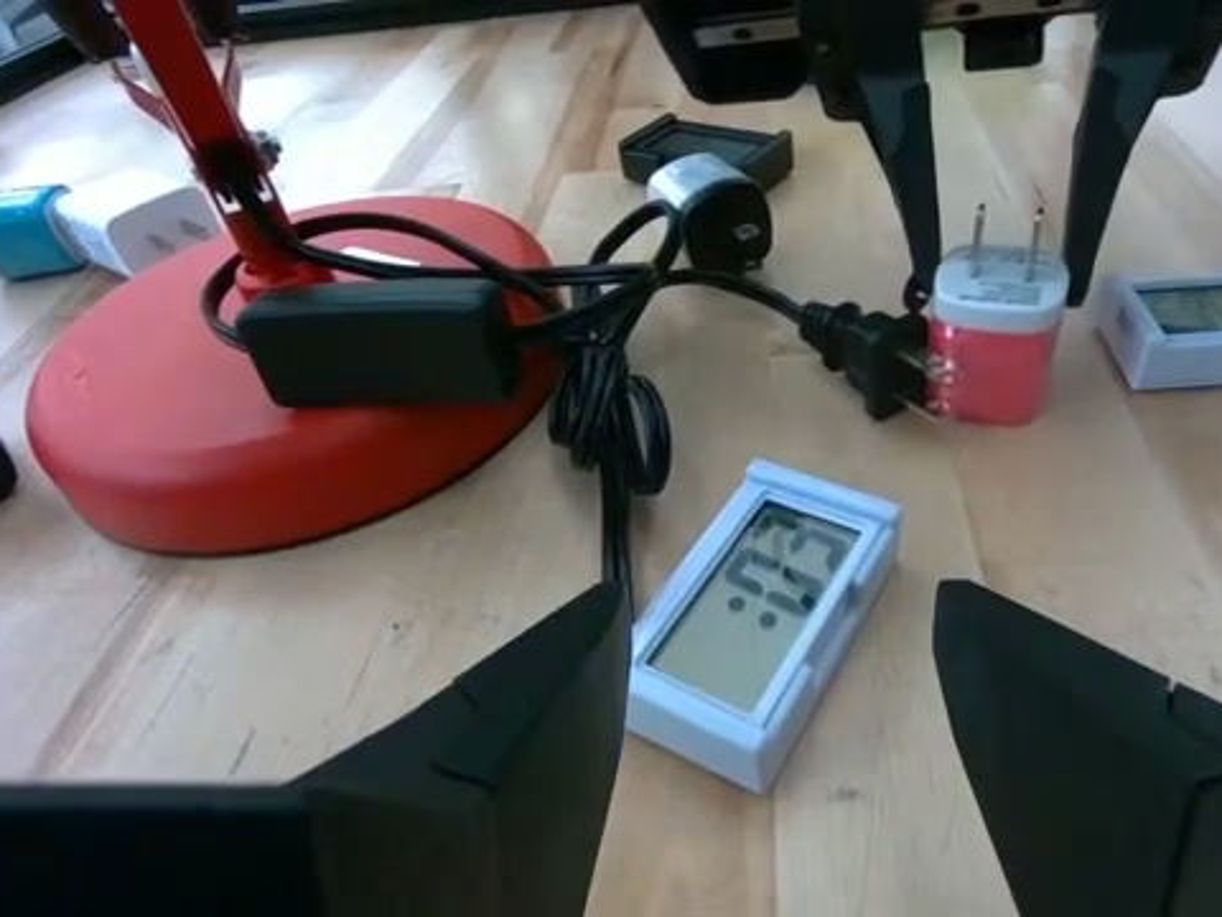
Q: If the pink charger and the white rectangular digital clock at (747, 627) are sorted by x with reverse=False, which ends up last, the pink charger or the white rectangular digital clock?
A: The pink charger
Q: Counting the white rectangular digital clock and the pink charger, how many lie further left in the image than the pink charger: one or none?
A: One
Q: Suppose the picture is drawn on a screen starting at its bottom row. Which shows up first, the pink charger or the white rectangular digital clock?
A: The white rectangular digital clock
